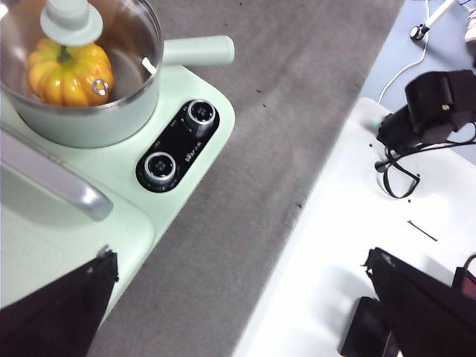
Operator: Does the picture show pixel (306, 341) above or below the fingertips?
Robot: In the picture, pixel (306, 341) is below the fingertips.
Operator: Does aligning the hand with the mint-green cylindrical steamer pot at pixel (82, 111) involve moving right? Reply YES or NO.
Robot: NO
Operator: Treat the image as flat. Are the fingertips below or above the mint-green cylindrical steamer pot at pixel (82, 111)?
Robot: The fingertips appear below the mint-green cylindrical steamer pot at pixel (82, 111) in the image.
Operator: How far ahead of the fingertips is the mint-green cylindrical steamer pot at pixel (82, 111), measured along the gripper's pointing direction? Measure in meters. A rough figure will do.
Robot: The mint-green cylindrical steamer pot at pixel (82, 111): 0.19 meters.
